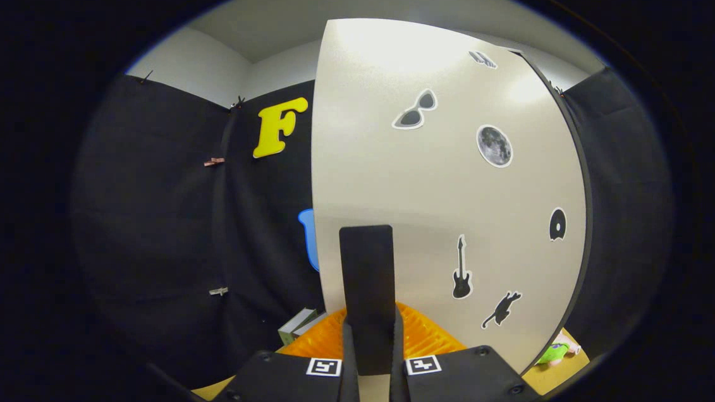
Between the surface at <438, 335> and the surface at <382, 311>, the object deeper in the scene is the surface at <382, 311>.
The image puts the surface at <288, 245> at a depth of thirty inches.
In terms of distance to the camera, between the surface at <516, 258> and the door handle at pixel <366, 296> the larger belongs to the surface at <516, 258>.
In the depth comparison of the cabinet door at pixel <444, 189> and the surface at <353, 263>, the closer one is the surface at <353, 263>.
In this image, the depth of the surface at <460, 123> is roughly six inches.
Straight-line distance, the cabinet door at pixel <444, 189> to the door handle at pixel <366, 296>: four inches.
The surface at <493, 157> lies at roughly six inches from the camera.
